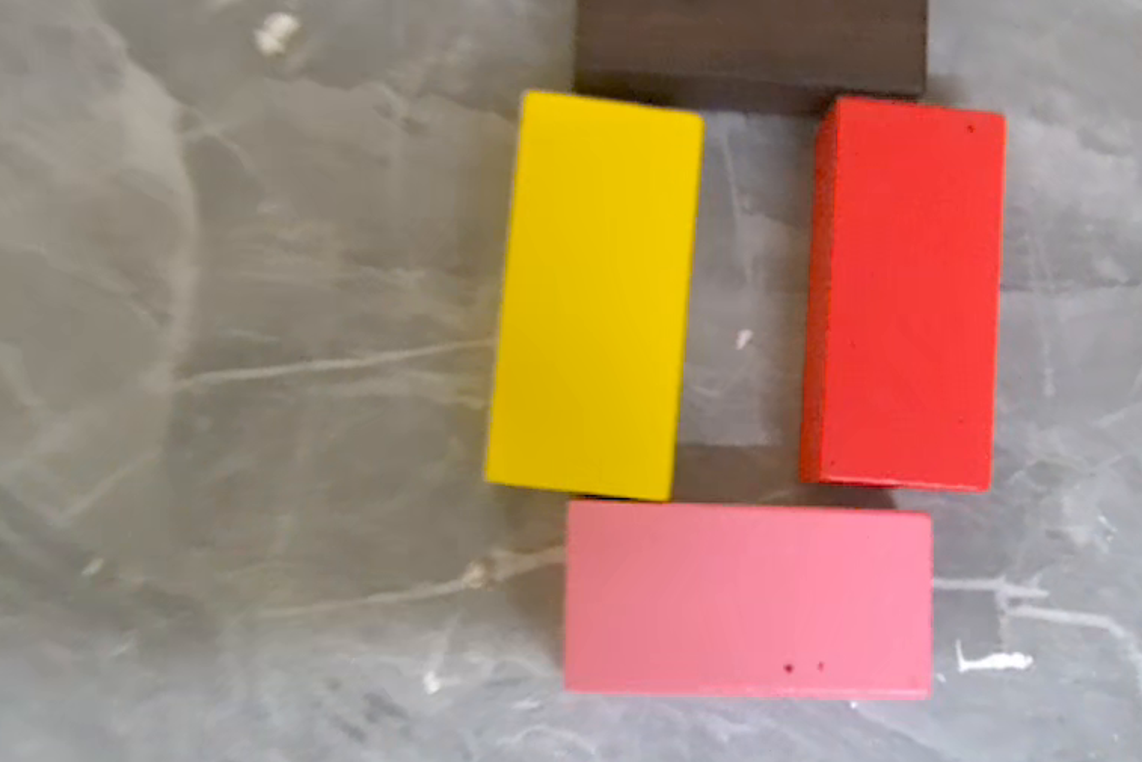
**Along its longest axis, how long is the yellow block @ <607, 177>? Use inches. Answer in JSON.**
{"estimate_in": 2.4}

